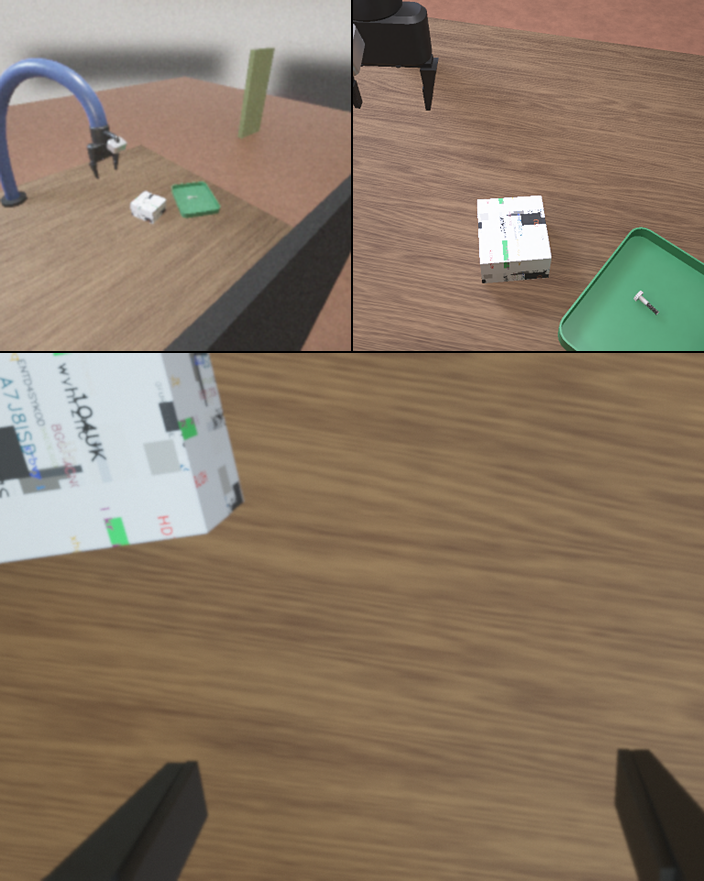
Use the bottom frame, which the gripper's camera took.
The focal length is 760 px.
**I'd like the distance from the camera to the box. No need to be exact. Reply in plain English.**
I'd estimate 258 mm.

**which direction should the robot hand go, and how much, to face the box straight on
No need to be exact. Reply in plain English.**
113 mm to the left and 24 mm up to line up with the box.

